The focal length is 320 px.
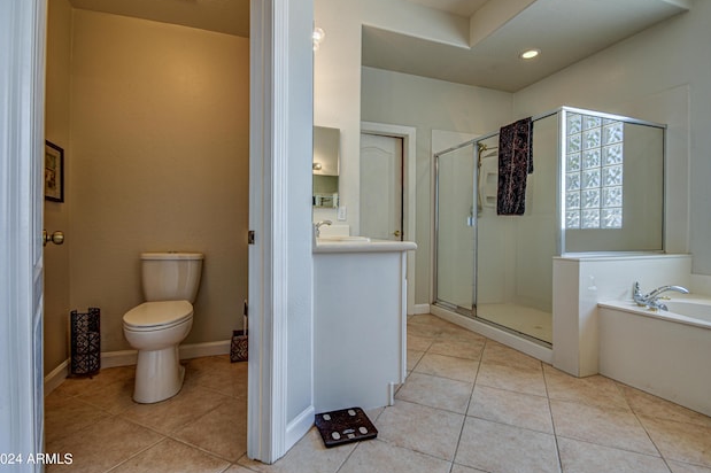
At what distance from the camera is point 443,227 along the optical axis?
3585mm

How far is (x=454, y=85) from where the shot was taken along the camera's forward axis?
364 centimetres

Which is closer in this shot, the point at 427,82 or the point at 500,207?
the point at 500,207

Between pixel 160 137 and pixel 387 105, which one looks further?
pixel 387 105

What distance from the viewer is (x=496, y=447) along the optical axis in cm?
135

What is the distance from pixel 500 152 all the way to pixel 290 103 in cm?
220

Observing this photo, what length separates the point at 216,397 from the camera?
1.78m

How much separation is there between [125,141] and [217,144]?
57cm

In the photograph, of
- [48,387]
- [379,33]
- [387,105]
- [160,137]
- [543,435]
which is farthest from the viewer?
[387,105]

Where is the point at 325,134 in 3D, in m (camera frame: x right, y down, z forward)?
(-0.23, -0.78, 2.50)

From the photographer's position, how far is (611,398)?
5.82 ft

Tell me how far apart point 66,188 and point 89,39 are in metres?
0.98

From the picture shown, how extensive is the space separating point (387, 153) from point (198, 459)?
9.75 ft

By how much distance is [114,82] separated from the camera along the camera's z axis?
85.3 inches

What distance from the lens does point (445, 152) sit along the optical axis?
3522mm

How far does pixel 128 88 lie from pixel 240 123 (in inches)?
28.6

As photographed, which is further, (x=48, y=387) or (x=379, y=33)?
(x=379, y=33)

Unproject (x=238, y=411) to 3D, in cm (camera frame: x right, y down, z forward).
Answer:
(-59, 88, 164)

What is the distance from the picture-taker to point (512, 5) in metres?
2.52

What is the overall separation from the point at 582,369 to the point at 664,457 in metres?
0.78

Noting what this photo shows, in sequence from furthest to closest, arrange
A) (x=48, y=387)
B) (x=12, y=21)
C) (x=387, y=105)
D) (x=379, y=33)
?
(x=387, y=105) → (x=379, y=33) → (x=48, y=387) → (x=12, y=21)

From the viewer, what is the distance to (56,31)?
75.2 inches

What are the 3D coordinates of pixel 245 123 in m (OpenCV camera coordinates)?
(-0.83, -0.85, 2.44)
